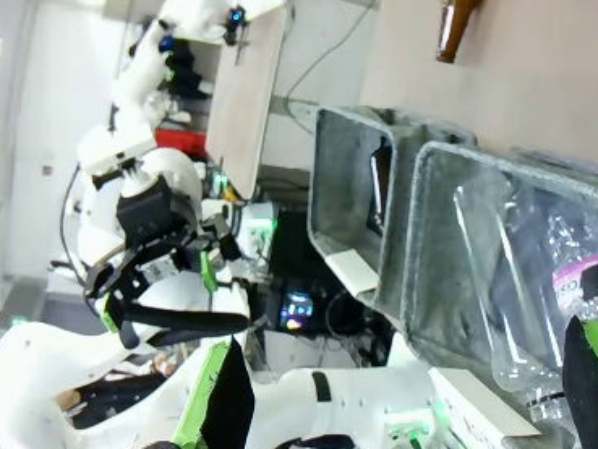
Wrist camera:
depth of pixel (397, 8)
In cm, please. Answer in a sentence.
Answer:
In this image, the depth of pixel (397, 8) is roughly 88.9 centimeters.
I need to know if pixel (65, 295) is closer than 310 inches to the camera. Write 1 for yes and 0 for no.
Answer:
1
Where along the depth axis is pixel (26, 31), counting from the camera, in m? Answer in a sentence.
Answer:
Pixel (26, 31) sits 4.990 meters from the camera.
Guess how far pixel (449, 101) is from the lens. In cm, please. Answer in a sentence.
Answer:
The distance from the camera to pixel (449, 101) is 71.3 centimeters.
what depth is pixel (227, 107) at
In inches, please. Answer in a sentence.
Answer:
Pixel (227, 107) is at a depth of 87.9 inches.
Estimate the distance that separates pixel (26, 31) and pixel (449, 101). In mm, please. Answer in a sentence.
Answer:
From pixel (26, 31) to pixel (449, 101) it is 5371 millimeters.
